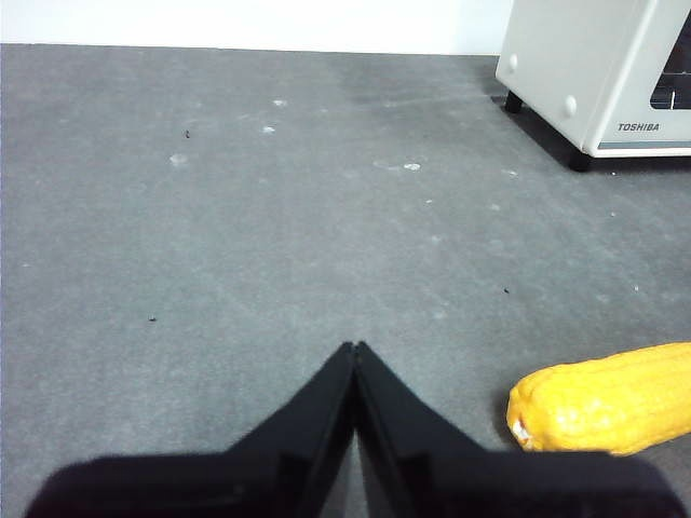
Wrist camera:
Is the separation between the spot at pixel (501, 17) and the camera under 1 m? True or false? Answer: True
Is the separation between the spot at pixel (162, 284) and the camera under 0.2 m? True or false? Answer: False
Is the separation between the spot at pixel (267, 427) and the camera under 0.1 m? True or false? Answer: True
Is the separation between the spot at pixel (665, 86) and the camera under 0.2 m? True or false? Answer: False
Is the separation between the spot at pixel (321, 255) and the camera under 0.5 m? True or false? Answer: True
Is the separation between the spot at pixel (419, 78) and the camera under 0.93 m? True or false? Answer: True
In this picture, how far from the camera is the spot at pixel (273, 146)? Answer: 0.459 m
